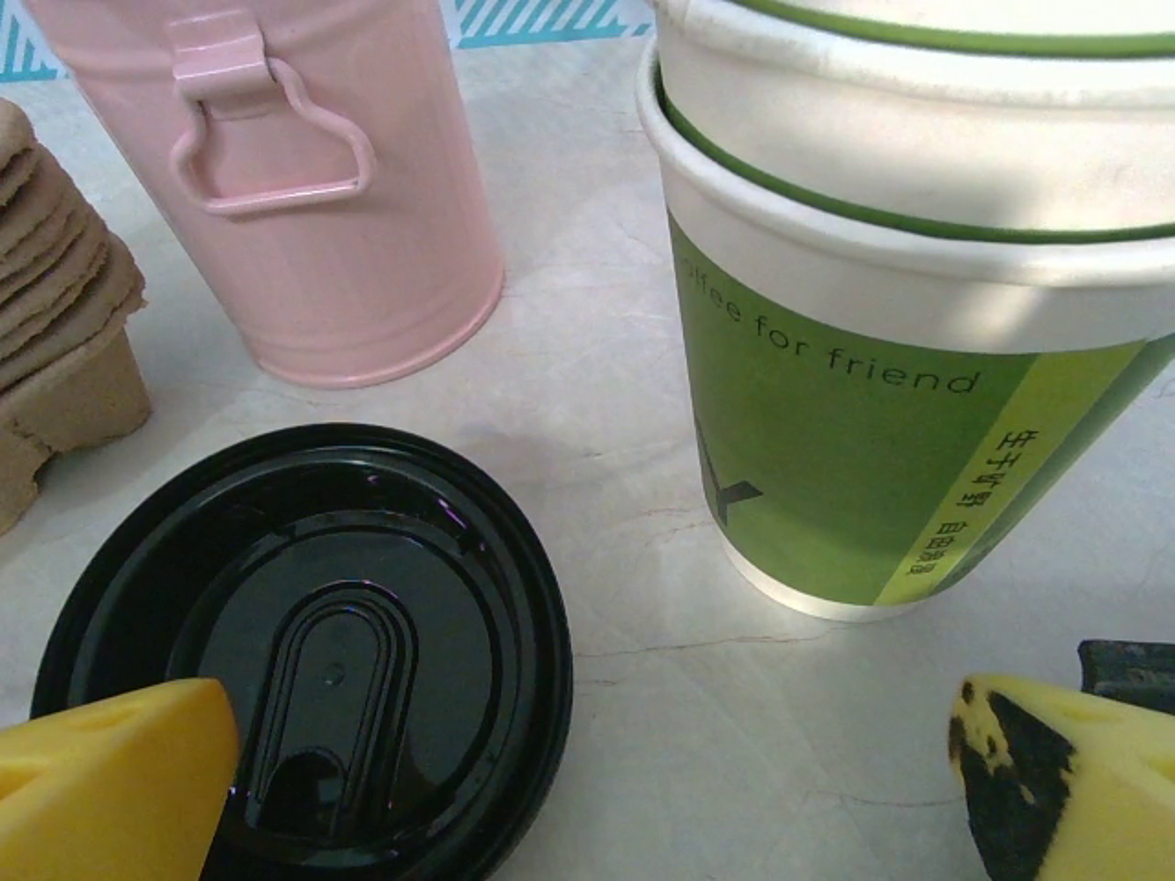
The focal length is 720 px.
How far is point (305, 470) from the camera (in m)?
0.139
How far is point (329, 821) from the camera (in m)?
0.124
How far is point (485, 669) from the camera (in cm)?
13.9
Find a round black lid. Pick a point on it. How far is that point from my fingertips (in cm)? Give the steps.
Where the fingertips would meet: at (590, 715), depth ≈ 9.3 cm
Round black lid: at (344, 573), depth ≈ 14.6 cm
Ahead = object depth − fingertip depth = 14.6 − 9.3 = 5.3 cm
Right of the fingertips ≈ -4.9 cm
Down from the fingertips ≈ -0.9 cm
Total distance = √(ahead² + right² + down²) = √(5.3² + (-4.9)² + (-0.9)²) = 7.3 cm
